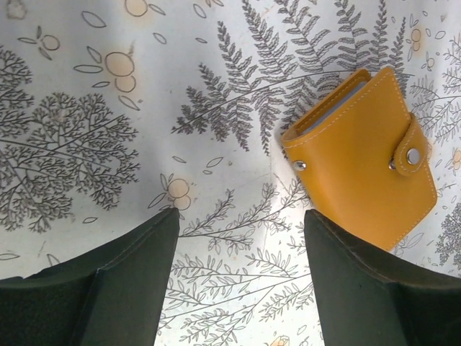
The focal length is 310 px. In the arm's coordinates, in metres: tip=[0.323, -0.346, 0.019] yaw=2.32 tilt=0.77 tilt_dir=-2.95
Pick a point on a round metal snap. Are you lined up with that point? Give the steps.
Round metal snap: pixel (413, 153)
Going straight down, the gripper lands at: (227, 205)
Offset right in the image ≈ 0.111 m
Offset up in the image ≈ 0.022 m
Image right, in the arm's axes = (cos(yaw), sin(yaw)) = (cos(2.32), sin(2.32)) = (-0.681, 0.732)
Image up, in the arm's axes = (-sin(yaw), cos(yaw)) = (-0.732, -0.681)
Move = offset right * image right + offset up * image up = 0.111 * (-0.681, 0.732) + 0.022 * (-0.732, -0.681) = (-0.092, 0.066) m
New position = tip + move = (0.323, -0.346) + (-0.092, 0.066) = (0.231, -0.280) m
Distance to move = sqrt((-0.092)^2 + 0.066^2) = 0.113 m
Lined up (within 0.02 m)? 0.113 >= 0.02, so no
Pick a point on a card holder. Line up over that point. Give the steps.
Card holder: pixel (355, 144)
Going straight down, the gripper lands at: (227, 205)
Offset right in the image ≈ 0.069 m
Offset up in the image ≈ 0.030 m
Image right, in the arm's axes = (cos(yaw), sin(yaw)) = (cos(2.32), sin(2.32)) = (-0.681, 0.732)
Image up, in the arm's axes = (-sin(yaw), cos(yaw)) = (-0.732, -0.681)
Move = offset right * image right + offset up * image up = 0.069 * (-0.681, 0.732) + 0.030 * (-0.732, -0.681) = (-0.069, 0.030) m
New position = tip + move = (0.323, -0.346) + (-0.069, 0.030) = (0.254, -0.316) m
Distance to move = sqrt((-0.069)^2 + 0.030^2) = 0.075 m
Lined up before the move (within 0.02 m)? 0.075 >= 0.02, so no
